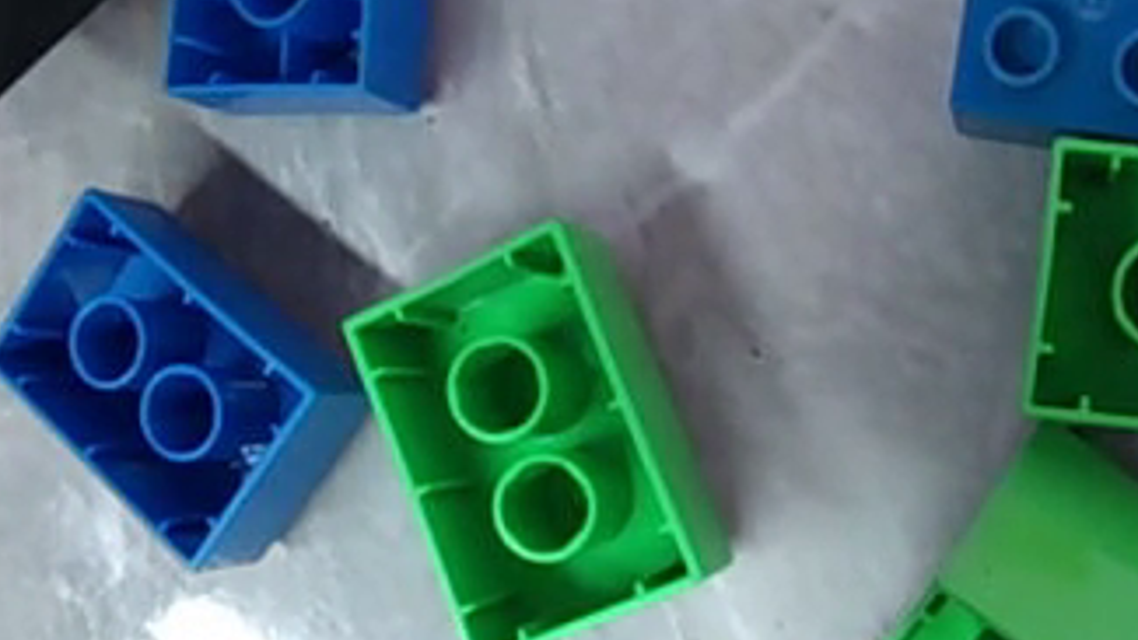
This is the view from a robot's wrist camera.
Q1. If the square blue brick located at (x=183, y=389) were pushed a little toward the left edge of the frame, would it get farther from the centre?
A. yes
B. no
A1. A

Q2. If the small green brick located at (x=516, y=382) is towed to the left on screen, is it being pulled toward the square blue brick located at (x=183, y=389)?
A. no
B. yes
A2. B

